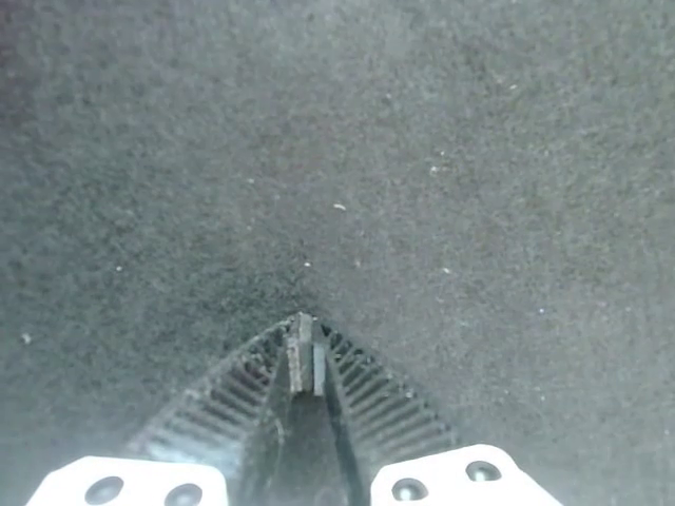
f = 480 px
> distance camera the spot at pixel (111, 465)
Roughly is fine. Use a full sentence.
The range from the camera to the spot at pixel (111, 465) is 8 cm.
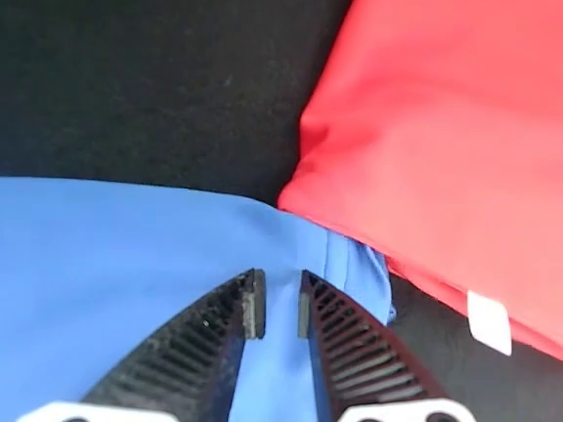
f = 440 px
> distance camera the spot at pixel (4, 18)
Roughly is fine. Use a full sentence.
The range from the camera to the spot at pixel (4, 18) is 16 cm.
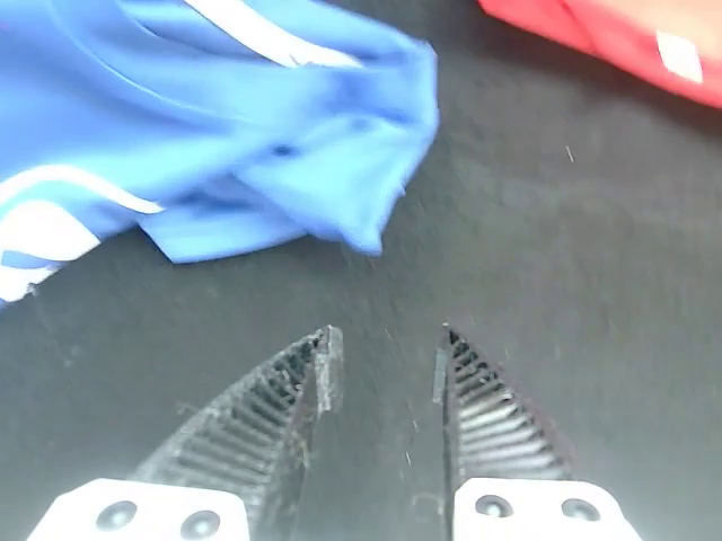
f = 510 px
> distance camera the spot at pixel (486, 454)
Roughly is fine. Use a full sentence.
The range from the camera to the spot at pixel (486, 454) is 9 cm.
